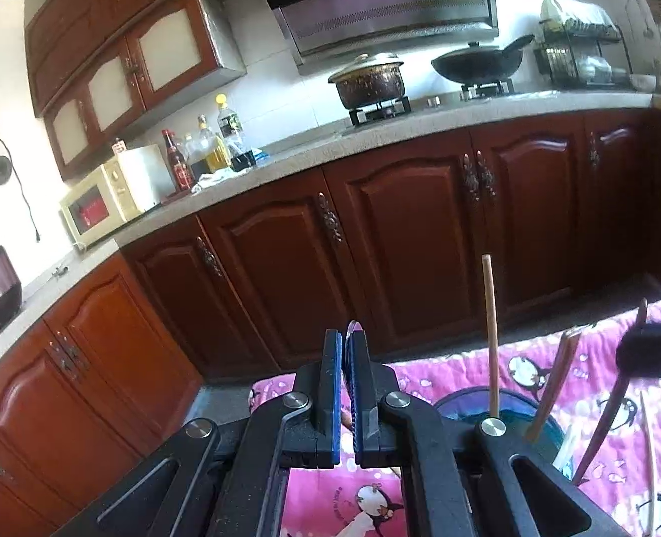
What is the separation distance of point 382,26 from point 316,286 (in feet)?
3.388

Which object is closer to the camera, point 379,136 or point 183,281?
point 379,136

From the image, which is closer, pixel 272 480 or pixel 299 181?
pixel 272 480

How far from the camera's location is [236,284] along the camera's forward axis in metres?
0.959

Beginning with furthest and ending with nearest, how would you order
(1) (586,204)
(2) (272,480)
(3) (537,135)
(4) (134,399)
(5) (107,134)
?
(5) (107,134) → (4) (134,399) → (1) (586,204) → (3) (537,135) → (2) (272,480)

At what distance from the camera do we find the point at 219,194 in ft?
2.653

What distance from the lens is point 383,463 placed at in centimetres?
6.6

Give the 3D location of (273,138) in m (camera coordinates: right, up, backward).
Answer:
(-0.253, 0.568, -1.251)

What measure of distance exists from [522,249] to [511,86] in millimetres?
589

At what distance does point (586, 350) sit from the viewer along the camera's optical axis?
248mm

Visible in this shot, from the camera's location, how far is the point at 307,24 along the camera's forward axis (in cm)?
90.3

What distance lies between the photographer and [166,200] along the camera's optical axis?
115.4 cm

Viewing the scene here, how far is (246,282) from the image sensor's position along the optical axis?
951mm

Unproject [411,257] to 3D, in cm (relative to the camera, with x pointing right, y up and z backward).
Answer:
(23.2, 3.3, -86.0)

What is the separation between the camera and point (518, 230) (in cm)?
77.9

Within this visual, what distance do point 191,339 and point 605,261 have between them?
159.6 cm

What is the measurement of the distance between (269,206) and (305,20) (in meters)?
0.773

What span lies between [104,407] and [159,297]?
466 millimetres

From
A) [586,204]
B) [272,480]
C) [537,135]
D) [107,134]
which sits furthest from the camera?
[107,134]

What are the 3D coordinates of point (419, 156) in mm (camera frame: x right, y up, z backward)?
(224, 284, -722)

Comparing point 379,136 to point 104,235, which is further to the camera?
point 104,235

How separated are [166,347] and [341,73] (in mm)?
1155

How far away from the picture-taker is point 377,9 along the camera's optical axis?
85.3 centimetres
